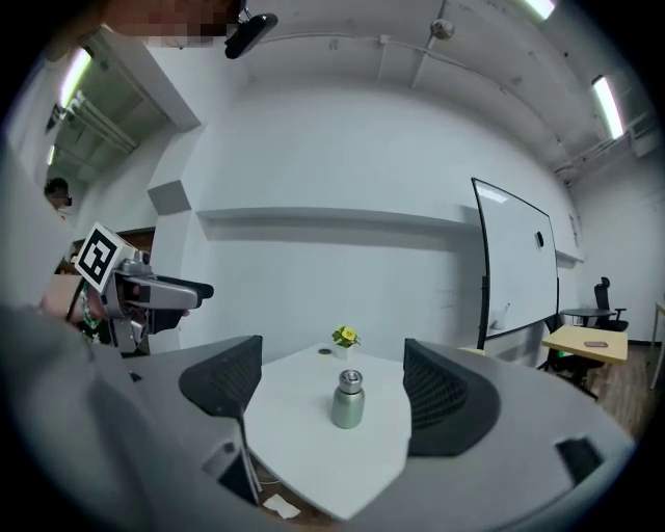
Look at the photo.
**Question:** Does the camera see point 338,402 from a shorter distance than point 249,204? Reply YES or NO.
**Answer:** YES

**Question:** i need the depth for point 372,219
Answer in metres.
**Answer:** Close to 0.994 meters.

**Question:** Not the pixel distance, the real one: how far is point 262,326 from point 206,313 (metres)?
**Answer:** Roughly 0.453 meters in a straight line.

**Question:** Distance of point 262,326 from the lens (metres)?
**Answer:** It's 0.922 meters away.

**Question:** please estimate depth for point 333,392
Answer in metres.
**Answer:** That's 0.425 meters.

